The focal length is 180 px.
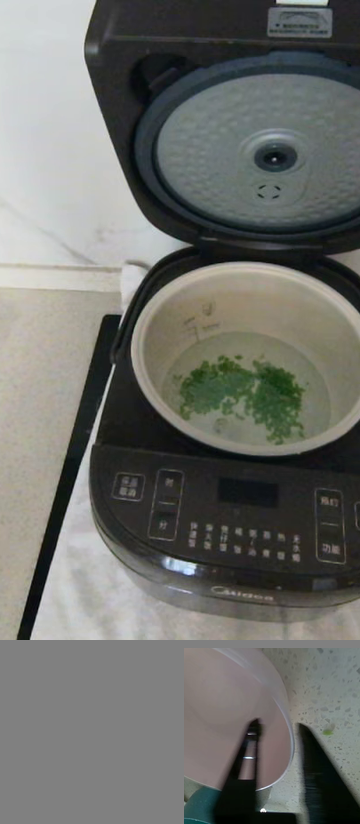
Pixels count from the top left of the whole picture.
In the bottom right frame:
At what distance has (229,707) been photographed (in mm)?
160

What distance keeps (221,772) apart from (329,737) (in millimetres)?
103

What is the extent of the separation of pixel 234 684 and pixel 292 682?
47 millimetres

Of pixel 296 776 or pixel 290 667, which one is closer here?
pixel 290 667

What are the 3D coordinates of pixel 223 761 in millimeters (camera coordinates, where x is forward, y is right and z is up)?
(169, -46, -24)

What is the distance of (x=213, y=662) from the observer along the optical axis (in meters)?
0.14

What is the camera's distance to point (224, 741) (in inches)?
6.87

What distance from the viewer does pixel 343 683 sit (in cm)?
13.7

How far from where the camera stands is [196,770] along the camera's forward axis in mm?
160

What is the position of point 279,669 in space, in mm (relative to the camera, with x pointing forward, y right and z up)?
(139, 6, 51)

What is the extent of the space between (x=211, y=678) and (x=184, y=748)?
0.07 metres

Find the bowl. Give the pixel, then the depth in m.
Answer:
(194,708), 0.164 m

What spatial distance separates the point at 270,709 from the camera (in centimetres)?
14.8

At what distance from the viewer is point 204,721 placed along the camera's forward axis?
6.75 inches

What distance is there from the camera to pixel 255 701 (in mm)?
151

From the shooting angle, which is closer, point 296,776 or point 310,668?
point 310,668

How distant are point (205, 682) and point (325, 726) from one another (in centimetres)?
10.9

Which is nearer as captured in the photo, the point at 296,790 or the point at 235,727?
the point at 235,727
